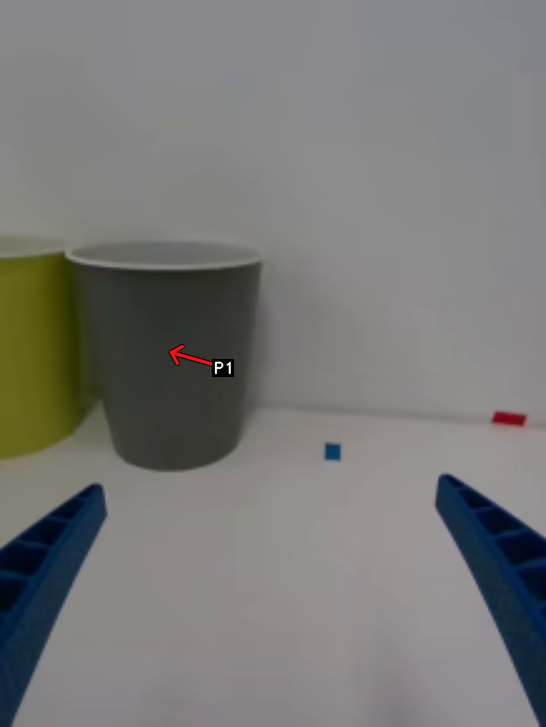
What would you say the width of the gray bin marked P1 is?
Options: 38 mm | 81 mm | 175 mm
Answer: 175 mm
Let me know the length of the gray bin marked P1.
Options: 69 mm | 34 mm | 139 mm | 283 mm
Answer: 283 mm
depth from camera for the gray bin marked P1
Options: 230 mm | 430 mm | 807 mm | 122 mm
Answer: 430 mm
